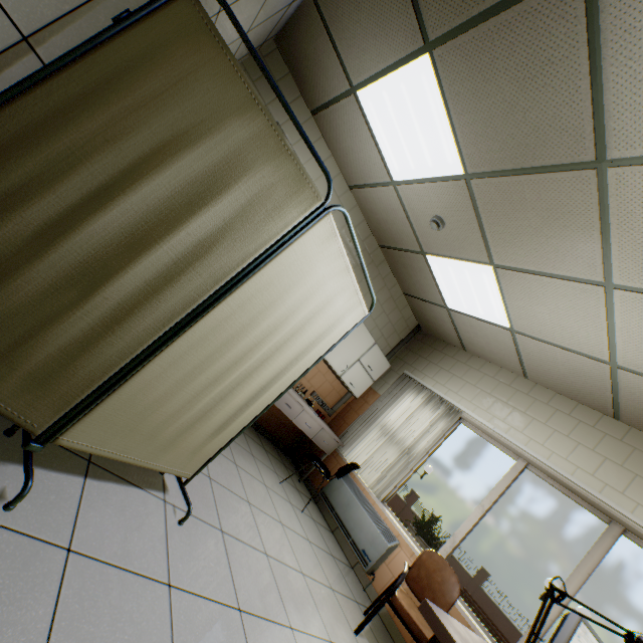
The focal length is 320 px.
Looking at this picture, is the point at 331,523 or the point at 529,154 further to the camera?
the point at 331,523

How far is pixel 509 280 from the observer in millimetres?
3305

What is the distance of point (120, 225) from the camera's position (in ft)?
3.98

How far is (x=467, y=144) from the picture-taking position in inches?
102

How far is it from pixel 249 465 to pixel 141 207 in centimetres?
308

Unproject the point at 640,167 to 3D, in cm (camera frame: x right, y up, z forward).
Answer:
(183, 89, 185)

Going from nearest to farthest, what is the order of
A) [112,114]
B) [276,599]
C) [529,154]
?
1. [112,114]
2. [276,599]
3. [529,154]

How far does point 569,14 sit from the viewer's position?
1.64m

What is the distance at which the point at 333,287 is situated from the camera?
1.84 metres

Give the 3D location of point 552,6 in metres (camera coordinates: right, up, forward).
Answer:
(1.20, 1.64, 1.67)

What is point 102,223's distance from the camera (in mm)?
1183

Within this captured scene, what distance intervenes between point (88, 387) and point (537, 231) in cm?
321

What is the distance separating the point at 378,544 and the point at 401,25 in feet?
16.4

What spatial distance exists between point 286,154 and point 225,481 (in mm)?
2579

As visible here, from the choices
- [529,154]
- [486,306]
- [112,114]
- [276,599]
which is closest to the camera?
[112,114]

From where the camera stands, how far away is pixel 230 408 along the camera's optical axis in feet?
6.07

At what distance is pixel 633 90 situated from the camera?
5.42 feet

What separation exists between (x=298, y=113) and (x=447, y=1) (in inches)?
88.6

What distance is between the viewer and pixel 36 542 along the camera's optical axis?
1.13 metres

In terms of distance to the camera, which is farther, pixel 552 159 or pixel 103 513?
pixel 552 159

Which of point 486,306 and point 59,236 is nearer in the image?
point 59,236

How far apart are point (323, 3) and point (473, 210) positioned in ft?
7.22

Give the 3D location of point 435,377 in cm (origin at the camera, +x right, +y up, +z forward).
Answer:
(184, -90, 518)
